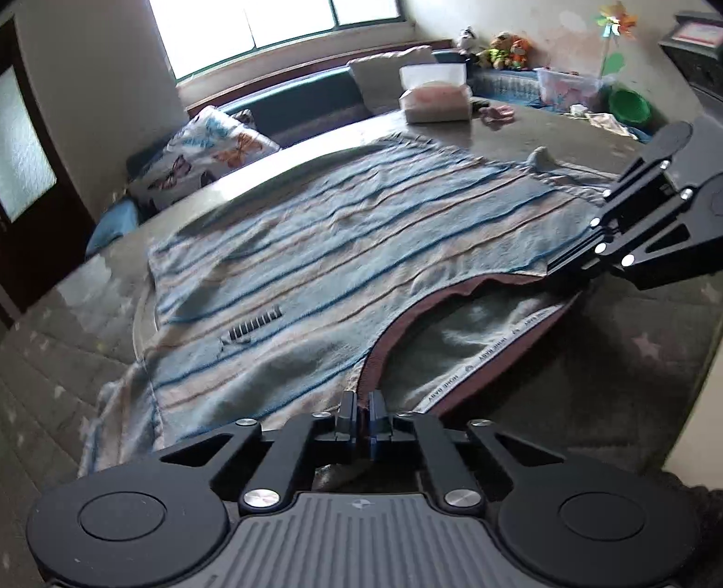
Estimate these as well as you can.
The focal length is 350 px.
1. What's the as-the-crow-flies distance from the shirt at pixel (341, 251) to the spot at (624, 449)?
26.4 centimeters
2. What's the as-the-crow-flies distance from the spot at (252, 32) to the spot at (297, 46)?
39.2 centimeters
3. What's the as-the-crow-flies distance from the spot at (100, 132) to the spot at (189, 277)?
186.0 centimeters
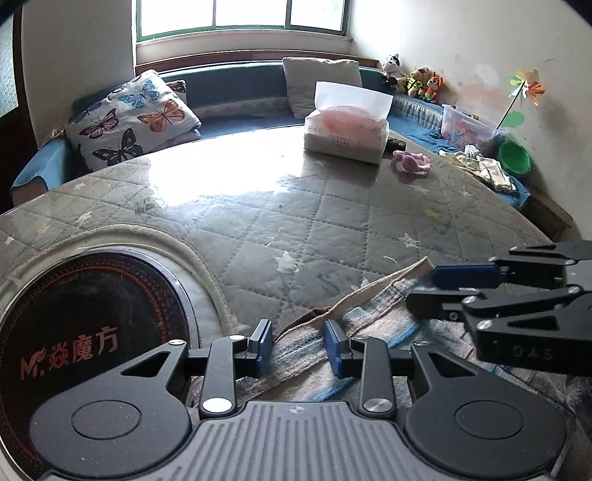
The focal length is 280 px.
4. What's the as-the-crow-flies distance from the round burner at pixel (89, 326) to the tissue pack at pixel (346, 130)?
39.6 centimeters
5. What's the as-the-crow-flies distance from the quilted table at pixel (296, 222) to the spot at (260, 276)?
8.0 centimeters
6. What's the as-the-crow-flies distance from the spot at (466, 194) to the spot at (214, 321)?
38.8 centimeters
